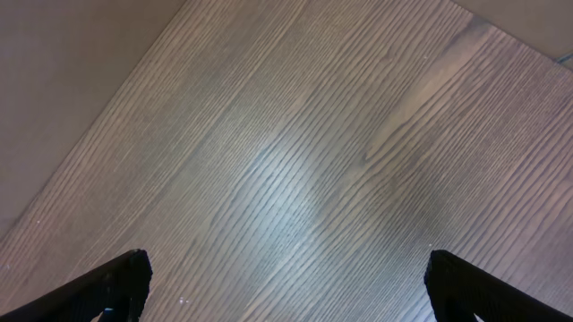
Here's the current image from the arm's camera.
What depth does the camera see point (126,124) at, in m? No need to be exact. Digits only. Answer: 0.46
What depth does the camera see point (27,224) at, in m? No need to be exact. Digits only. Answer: 0.47
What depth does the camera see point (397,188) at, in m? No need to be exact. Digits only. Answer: 0.40
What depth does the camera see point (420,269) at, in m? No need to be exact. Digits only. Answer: 0.38
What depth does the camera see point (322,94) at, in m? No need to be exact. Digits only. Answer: 0.42
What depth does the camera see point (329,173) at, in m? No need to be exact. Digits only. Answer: 0.41
